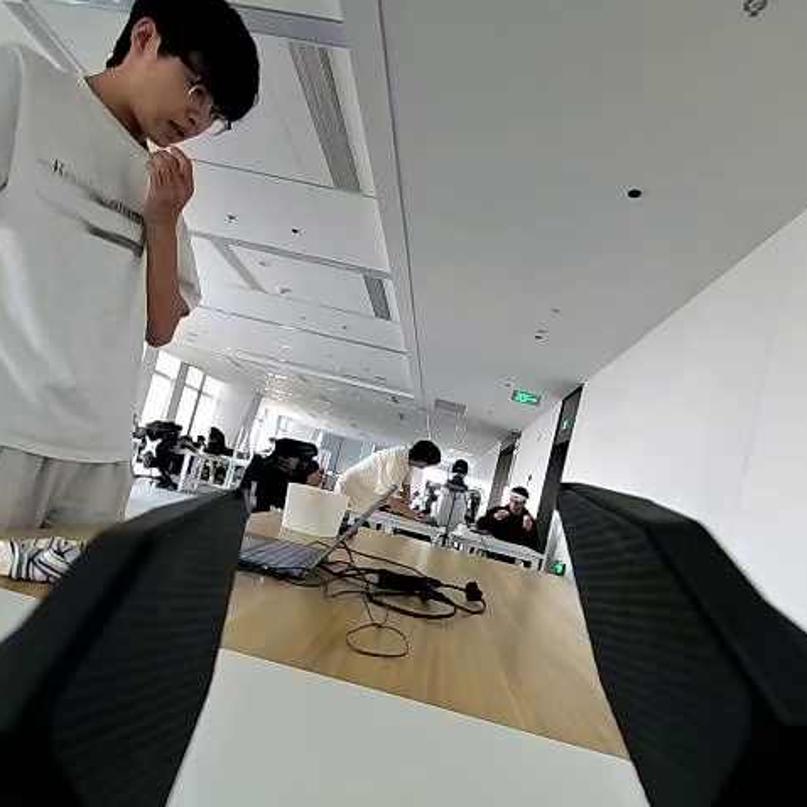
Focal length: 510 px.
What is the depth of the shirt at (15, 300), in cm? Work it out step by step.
Physical size ≈ 56.4 cm
Endpoints: (14, 449), (19, 47)
Size in the image = √((19 − 14)² + (449 − 47)²) = 402 px
Distance from the camera = focal length × physical size / size in the image = 510 × 56.4 / 402 = 71.6 cm
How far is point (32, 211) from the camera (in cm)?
73.9
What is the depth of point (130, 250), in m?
0.876
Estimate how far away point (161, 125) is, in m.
0.844
